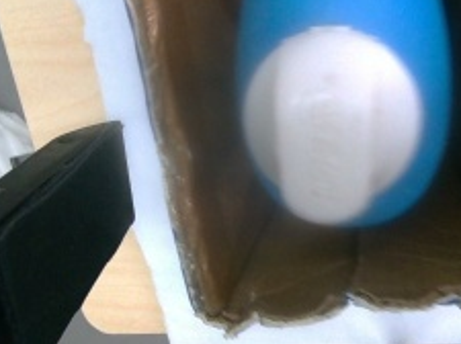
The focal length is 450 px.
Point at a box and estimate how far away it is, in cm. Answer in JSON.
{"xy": [277, 271], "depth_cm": 15.2}
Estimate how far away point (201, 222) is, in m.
0.135
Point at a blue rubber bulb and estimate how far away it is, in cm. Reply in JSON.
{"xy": [345, 66], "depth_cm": 7.6}
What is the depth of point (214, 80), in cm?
15.4
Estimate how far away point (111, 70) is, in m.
0.309
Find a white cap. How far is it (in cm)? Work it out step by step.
Pixel: (332, 105)
Endpoints: (268, 57), (392, 181)
Apparent span = √((392 − 268)² + (181 − 57)²) = 175 px
Physical span ≈ 3.2 cm
Distance from the camera = focal length × physical span / apparent span = 450 × 3.2 / 175 = 8.2 cm
